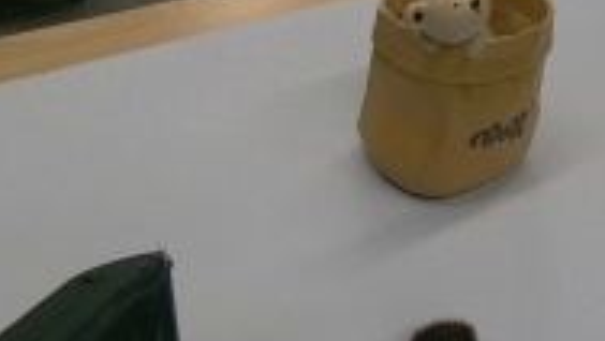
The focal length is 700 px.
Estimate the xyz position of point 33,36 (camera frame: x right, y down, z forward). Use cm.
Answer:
(-17.0, -8.4, 49.4)

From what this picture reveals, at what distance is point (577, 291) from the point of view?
0.880ft

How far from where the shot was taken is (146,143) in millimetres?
363

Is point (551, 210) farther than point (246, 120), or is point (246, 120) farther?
point (246, 120)

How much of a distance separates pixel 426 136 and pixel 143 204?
0.130 meters

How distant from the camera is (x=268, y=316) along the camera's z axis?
0.880 feet

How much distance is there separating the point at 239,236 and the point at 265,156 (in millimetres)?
58

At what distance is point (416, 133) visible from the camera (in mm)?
299

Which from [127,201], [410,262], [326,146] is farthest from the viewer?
[326,146]

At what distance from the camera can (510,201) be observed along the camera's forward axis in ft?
1.033

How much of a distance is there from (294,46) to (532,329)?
24.4cm

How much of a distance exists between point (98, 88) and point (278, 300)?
18.8 centimetres

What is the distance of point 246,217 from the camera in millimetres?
315

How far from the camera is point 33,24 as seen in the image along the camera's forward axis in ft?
6.034

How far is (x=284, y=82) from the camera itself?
0.403 m

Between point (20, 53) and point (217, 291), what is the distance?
0.270 m

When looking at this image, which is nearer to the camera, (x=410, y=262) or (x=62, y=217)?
(x=410, y=262)

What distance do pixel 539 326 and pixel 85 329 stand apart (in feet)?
0.707

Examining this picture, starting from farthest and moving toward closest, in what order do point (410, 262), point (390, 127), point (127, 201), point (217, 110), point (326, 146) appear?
point (217, 110) > point (326, 146) > point (127, 201) > point (390, 127) > point (410, 262)

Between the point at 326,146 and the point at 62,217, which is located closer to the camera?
the point at 62,217

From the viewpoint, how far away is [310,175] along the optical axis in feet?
1.103

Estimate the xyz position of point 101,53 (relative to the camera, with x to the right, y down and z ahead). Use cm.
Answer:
(-12.4, -7.2, 47.5)

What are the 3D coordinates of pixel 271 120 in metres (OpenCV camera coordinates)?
(-0.014, -0.025, 0.375)
